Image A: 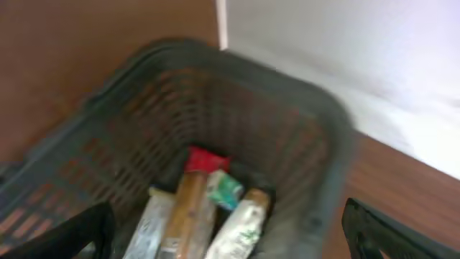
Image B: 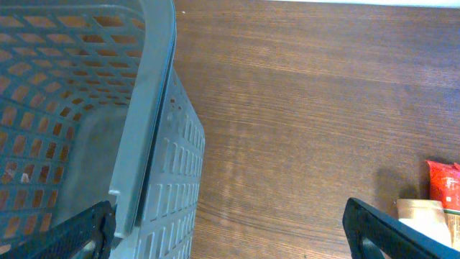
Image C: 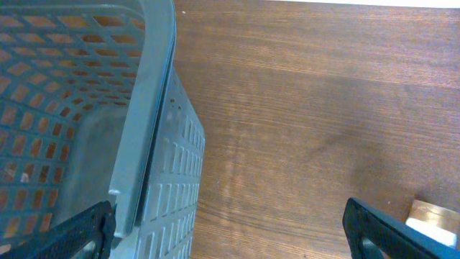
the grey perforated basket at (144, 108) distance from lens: 12.1 cm
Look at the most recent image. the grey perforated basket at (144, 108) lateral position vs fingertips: left by 4.4 cm
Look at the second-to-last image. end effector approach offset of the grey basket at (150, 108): 4.3 cm
